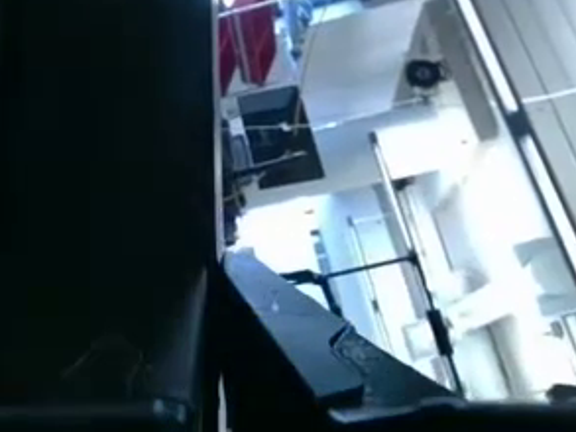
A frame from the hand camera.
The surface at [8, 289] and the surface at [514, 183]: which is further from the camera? surface at [514, 183]
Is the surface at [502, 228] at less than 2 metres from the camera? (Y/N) N
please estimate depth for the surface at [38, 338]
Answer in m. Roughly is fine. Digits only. 0.1
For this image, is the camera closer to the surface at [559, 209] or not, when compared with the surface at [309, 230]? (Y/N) Y
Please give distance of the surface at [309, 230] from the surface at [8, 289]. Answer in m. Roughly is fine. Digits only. 4.2
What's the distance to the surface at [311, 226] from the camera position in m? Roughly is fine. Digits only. 4.3
